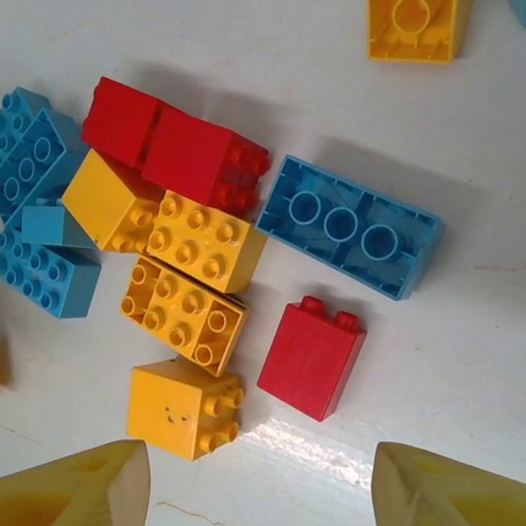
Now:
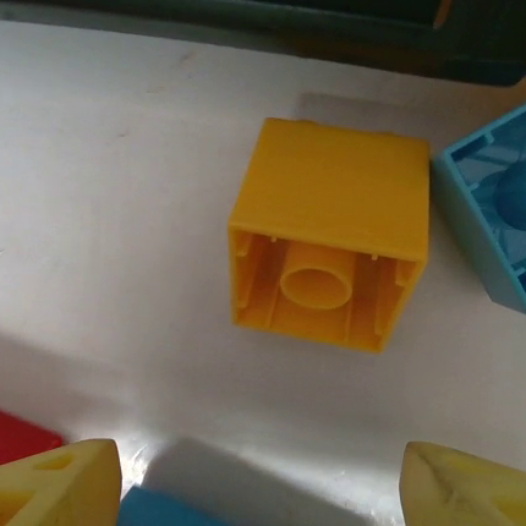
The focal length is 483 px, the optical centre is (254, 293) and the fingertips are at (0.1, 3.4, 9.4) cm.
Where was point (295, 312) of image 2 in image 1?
[403, 44]
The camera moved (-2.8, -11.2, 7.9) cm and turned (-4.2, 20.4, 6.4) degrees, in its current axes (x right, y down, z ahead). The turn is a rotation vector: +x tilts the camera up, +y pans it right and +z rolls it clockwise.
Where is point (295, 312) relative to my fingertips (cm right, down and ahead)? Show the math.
In image 1: (403, 44)
Lens distortion: small
With the camera's turn undone = (403, 44) rotated by (4.2, -20.4, -6.4) degrees = (199, 1)
Shift in y = 1 - 312 = -311 px
Pixels from centre = 1 - 293 = -292 px
Depth = (focal length * move down - pixels from centre * move ahead) / shift = (483 * (-11.2) - (-292) * 7.9) / (-311) = (-5409.6 - (-2306.8)) / (-311) = -3102.8 / (-311) = 10.0 cm
Right of the camera = (x - centre x) * depth / focal length = (295 - 254) * 10.0 / 483 = 0.8 cm
Down from the camera = (y - centre y) * depth / focal length = (312 - 293) * 10.0 / 483 = 0.4 cm
Offset = (right, down, depth) - fingertips = (0.8, 0.4, 10.0) - (0.1, 3.4, 9.4) = (0.7, -3.0, 0.6) cm
Would the fingertips close on that exact spot? no
